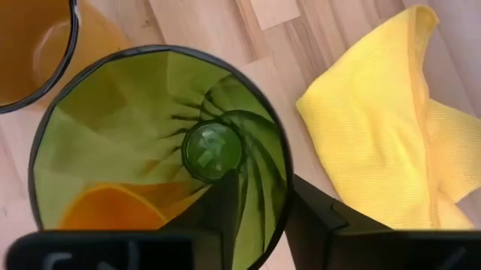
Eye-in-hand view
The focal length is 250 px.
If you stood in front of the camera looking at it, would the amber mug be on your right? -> Yes
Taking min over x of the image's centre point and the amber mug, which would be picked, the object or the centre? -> The object
